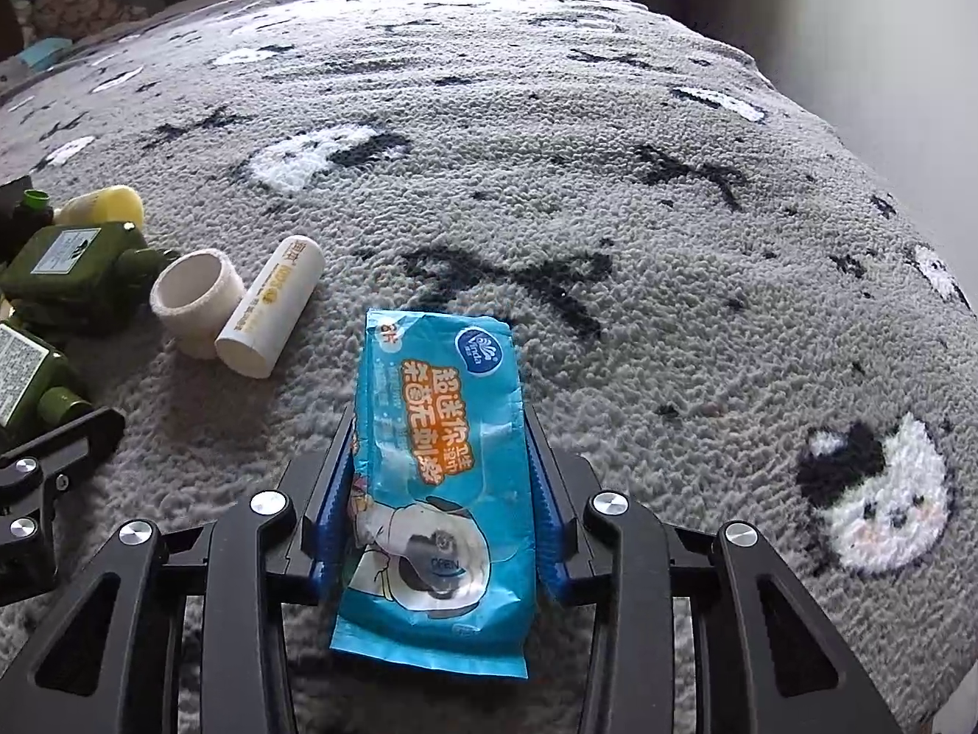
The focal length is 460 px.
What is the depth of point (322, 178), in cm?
22.6
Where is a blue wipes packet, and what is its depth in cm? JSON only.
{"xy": [441, 579], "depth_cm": 8.0}
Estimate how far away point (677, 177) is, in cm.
23.0
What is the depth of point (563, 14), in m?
0.485
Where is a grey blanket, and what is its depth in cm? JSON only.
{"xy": [739, 326], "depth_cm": 14.9}
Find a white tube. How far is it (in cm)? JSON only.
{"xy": [252, 340], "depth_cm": 12.8}
